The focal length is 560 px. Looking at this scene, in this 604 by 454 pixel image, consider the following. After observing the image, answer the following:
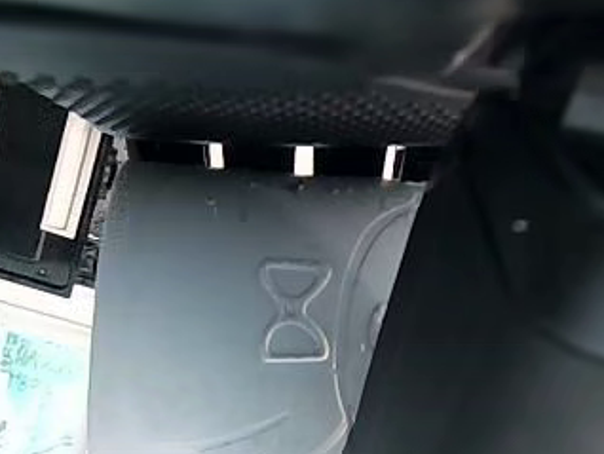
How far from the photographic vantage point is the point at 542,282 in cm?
4.4

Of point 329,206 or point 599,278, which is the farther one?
point 329,206

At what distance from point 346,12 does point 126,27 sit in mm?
18

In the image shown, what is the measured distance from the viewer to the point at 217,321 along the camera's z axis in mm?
79

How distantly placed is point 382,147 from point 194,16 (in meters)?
0.047

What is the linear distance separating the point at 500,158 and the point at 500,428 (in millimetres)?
23

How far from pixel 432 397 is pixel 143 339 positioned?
44 millimetres

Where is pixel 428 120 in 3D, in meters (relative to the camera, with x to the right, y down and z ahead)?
(0.016, -0.013, 0.072)

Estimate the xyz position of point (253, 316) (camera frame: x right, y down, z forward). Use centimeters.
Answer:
(-0.7, 1.2, 7.8)

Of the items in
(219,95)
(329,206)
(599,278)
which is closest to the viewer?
(599,278)

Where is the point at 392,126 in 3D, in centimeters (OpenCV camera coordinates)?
(1.2, -1.3, 7.6)

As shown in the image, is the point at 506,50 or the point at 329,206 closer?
the point at 506,50

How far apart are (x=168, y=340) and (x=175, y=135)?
3.1 centimetres

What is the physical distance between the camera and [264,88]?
0.059 m

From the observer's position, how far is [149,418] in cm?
7.8

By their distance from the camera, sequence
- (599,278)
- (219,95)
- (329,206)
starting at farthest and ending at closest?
(329,206), (219,95), (599,278)

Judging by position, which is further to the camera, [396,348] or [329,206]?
[329,206]

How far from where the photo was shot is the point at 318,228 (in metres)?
0.082

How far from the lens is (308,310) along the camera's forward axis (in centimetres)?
7.8

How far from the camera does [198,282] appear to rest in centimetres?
8.0

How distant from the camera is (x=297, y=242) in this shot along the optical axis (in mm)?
81

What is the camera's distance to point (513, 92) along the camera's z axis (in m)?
0.051
